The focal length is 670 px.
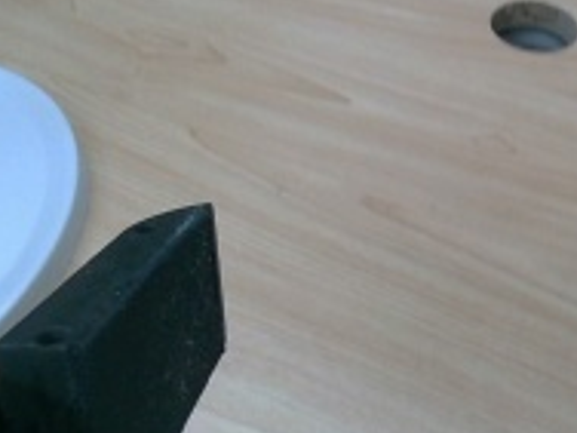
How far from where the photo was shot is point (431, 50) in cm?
34.6

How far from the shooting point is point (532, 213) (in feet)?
0.888

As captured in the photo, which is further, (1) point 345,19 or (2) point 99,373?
(1) point 345,19

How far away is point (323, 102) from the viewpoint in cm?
32.7

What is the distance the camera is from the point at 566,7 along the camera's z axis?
36.1 centimetres

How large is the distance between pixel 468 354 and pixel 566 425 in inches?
1.62

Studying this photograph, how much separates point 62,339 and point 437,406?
0.178 m

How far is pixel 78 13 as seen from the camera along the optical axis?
393mm

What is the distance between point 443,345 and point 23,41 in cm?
27.6

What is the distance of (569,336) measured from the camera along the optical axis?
0.233 m

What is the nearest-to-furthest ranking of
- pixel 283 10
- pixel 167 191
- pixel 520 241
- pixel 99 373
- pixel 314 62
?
1. pixel 99 373
2. pixel 520 241
3. pixel 167 191
4. pixel 314 62
5. pixel 283 10

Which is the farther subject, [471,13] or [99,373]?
[471,13]

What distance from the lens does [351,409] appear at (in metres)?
0.228

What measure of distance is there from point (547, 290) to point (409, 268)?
0.179 ft

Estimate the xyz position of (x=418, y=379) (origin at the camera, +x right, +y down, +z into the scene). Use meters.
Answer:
(0.046, 0.057, 0.231)

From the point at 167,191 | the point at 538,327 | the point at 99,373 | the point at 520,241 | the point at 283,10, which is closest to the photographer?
the point at 99,373

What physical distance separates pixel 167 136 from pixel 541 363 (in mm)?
194

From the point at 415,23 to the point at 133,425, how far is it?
324mm

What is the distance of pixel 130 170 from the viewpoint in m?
0.311

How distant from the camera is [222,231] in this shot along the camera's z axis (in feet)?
0.929

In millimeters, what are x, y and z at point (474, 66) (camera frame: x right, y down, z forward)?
(96, -79, 335)

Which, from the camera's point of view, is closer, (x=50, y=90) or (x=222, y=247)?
(x=222, y=247)

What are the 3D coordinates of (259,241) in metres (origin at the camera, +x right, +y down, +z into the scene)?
(-0.010, 0.010, 0.278)
